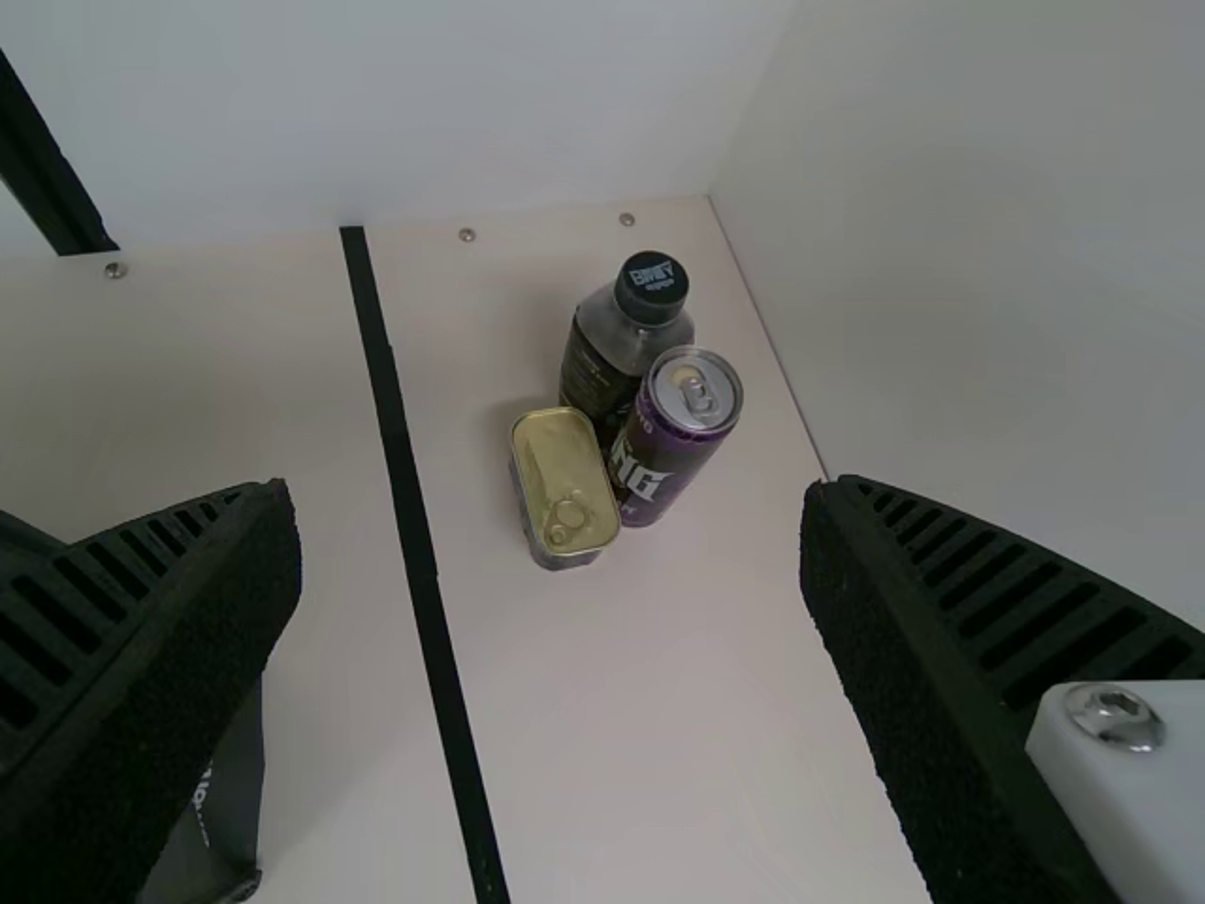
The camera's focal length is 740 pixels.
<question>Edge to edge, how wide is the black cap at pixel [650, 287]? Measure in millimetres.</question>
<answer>It's about 39 mm across.</answer>
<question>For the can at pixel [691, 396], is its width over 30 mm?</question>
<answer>Yep.</answer>
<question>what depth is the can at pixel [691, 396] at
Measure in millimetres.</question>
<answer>Maybe 401 mm.</answer>
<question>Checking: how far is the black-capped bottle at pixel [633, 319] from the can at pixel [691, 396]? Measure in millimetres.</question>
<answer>Straight line: 58 mm.</answer>
